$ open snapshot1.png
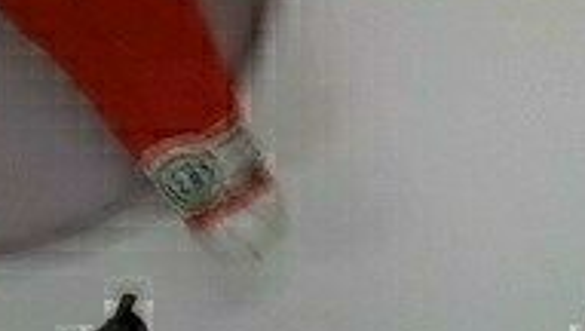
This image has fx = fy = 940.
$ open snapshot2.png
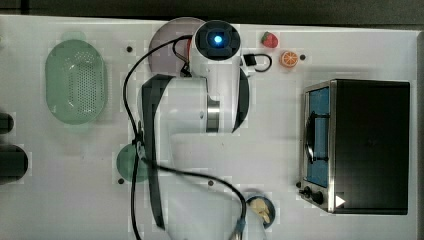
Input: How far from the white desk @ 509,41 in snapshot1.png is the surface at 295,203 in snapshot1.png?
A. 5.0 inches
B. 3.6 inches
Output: B.
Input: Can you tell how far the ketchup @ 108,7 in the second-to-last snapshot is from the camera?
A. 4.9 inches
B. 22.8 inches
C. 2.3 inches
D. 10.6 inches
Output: D.
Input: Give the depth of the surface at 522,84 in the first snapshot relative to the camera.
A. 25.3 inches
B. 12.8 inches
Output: B.
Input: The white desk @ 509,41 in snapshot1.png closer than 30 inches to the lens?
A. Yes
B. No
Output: A.
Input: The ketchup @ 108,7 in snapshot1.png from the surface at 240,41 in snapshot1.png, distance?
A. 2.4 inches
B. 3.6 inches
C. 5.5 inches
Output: A.
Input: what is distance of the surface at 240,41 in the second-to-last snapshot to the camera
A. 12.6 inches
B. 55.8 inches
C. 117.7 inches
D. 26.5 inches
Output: A.
